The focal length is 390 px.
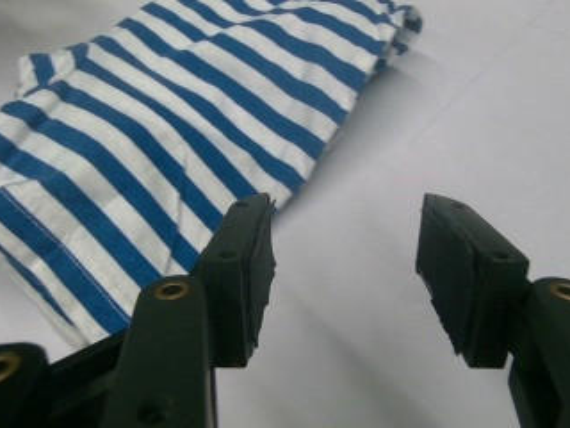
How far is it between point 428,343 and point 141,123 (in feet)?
0.473

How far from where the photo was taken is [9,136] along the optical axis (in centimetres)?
16.2

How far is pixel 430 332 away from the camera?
0.133m

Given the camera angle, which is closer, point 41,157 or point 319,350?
point 319,350

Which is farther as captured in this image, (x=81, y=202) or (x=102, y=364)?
(x=81, y=202)

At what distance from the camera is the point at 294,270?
152 mm

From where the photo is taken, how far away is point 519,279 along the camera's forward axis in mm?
69

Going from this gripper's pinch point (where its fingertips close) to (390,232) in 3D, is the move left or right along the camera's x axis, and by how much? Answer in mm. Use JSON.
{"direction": "right", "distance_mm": 26}

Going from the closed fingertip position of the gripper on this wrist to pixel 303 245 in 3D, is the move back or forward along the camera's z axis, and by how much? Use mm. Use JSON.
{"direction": "forward", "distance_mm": 46}

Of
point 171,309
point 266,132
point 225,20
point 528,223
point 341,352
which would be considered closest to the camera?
point 171,309

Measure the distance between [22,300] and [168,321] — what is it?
0.130 m

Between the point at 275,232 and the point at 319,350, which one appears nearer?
the point at 319,350

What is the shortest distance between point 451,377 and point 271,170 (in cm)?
10.8

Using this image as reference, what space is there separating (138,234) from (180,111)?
0.198 ft

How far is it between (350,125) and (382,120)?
1.7cm

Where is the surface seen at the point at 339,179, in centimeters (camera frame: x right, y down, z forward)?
(2.5, -1.6, 17.4)

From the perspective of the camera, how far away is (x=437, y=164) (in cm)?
17.3

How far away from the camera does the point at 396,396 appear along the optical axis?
0.403 feet

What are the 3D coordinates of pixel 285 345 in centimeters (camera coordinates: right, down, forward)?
(0.1, 4.6, 13.6)

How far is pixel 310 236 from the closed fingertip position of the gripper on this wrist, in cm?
4.9

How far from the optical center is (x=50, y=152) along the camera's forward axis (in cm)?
16.0

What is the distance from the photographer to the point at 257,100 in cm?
18.6

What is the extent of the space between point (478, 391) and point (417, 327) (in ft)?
0.089

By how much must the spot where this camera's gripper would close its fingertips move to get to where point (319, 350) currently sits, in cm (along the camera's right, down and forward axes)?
(-0.5, 4.1, 2.2)

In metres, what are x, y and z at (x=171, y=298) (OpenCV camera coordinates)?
(-0.019, 0.015, 0.068)

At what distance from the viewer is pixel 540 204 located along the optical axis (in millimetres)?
157

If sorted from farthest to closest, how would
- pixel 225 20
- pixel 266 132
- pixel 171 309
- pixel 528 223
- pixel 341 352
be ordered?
pixel 225 20
pixel 266 132
pixel 528 223
pixel 341 352
pixel 171 309
